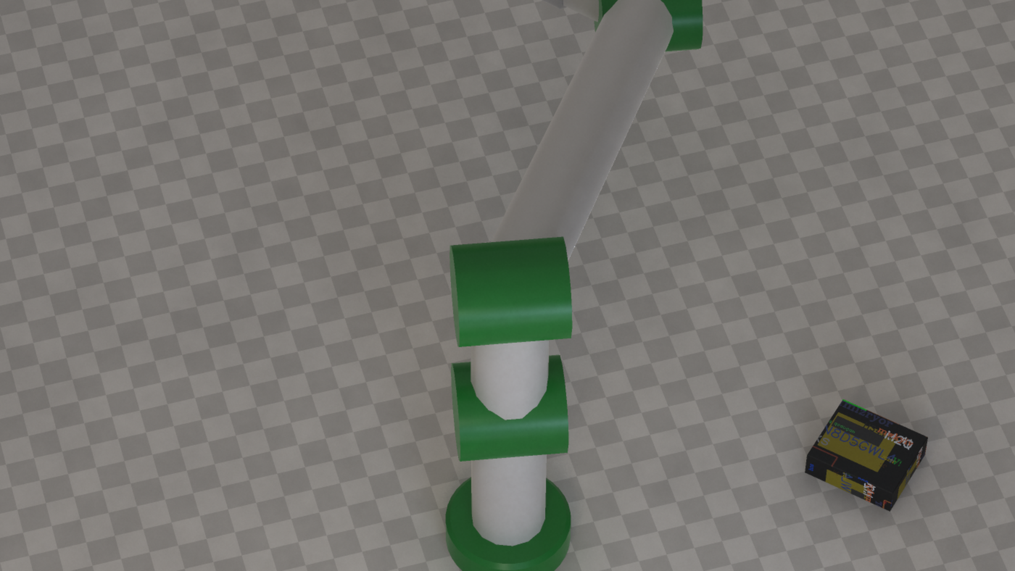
Q: What's the z-distance of pixel column 533, row 333 from the camera?
A: Approximately 2.87 meters.
Q: How far back from the lens is the box near column 866, row 455?
A: It's about 3.19 meters away.
Q: Along the viewing direction, how far away is pixel column 847, row 474?
A: 3.17 meters or so.
Q: Tell me how far into the scene pixel column 574, row 79 sits, measured from the camera.
A: Pixel column 574, row 79 sits about 3.12 meters away.
